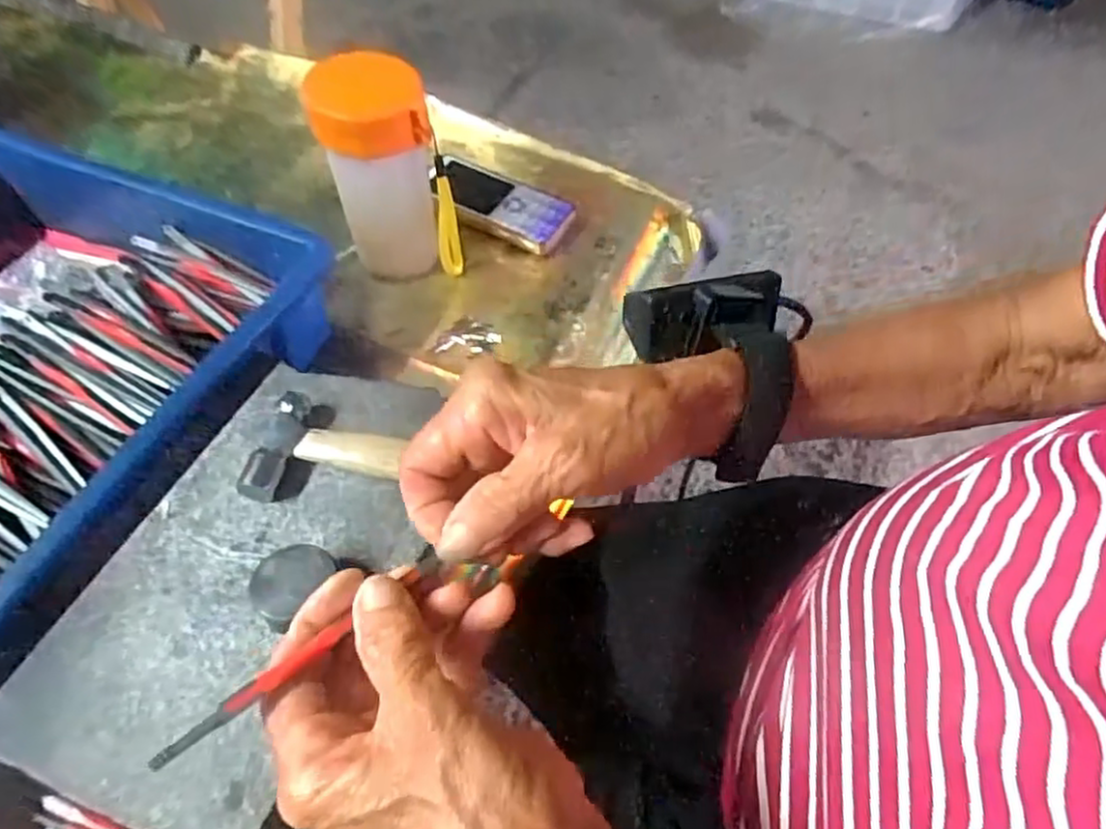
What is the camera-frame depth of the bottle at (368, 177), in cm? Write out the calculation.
Edges: (349, 51), (424, 276)
True size parallel to the image plane ≈ 15.7 cm
Apparent size = √((424 - 349)² + (276 - 51)²) = 237 px
Focal length ≈ 700 px
Depth = focal length × true size / apparent size = 700 × 15.7 / 237 = 46.4 cm
